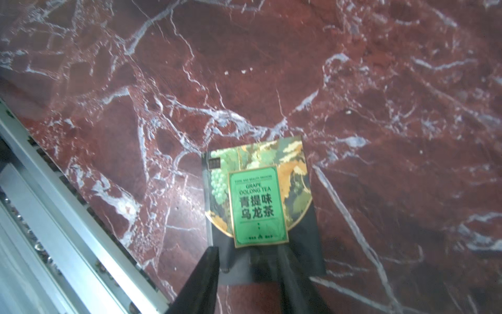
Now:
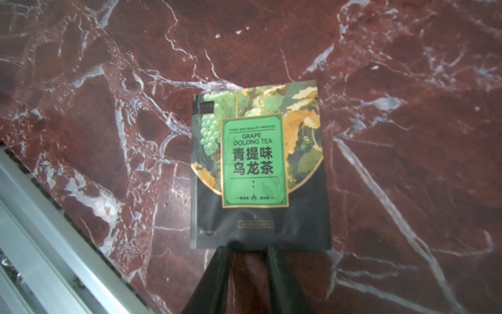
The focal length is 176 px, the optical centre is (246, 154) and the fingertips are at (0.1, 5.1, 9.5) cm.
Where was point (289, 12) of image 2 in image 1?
[285, 59]
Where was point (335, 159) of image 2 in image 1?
[313, 182]
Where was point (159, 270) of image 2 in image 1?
[169, 261]
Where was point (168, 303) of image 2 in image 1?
[175, 288]
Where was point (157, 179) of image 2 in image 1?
[171, 187]
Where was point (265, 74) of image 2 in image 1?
[263, 109]
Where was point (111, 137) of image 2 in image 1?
[133, 149]
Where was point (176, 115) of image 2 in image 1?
[189, 135]
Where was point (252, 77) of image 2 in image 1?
[252, 110]
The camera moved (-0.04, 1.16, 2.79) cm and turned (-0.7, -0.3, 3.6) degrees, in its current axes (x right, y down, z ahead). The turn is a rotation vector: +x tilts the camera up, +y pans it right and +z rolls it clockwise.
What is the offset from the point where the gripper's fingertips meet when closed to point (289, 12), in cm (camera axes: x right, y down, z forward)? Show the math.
Match in image 1: (285, 59)
Lens distortion: small
Corrected for the turn = (285, 59) rotated by (0.7, 0.3, -3.6) degrees = (280, 54)
Parallax in y = 54 - 12 = 42 px
Pixels from centre = 54 - 154 = -100 px
Depth = (focal length · move down - pixels from centre · move ahead) / parallax = (176 · 1.16 - (-100) · 2.79) / 42 = (204.16 - (-279)) / 42 = 483.16 / 42 = 11.5 cm
Right of the camera ≈ 2.8 cm
Down from the camera ≈ -8.7 cm
From the fingertips = (right, down, depth) - fingertips = (2.8, -8.7, 11.5) - (0.1, 5.1, 9.5) = (2.7, -13.8, 2.0) cm
Between the fingers? no
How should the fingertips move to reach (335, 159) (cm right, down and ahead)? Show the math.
Match in image 1: (313, 182)
Lens distortion: small
Corrected for the turn = (313, 182) rotated by (0.7, 0.3, -3.6) degrees = (316, 176)
Parallax in x = 316 - 335 = -19 px
Pixels from centre = 316 - 246 = 70 px
Depth = (focal length · move right - pixels from centre · move ahead) / parallax = (176 · (-0.04) - 70 · 2.79) / (-19) = (-7.04 - 195.3) / (-19) = -202.34 / (-19) = 10.6 cm
Right of the camera = (x - centre x) · depth / focal length = (335 - 246) · 10.6 / 176 = 5.4 cm
Down from the camera = (y - centre y) · depth / focal length = (159 - 154) · 10.6 / 176 = 0.3 cm
From the fingertips = (right, down, depth) - fingertips = (5.4, 0.3, 10.6) - (0.1, 5.1, 9.5) = (5.3, -4.8, 1.1) cm
Between the fingers? no
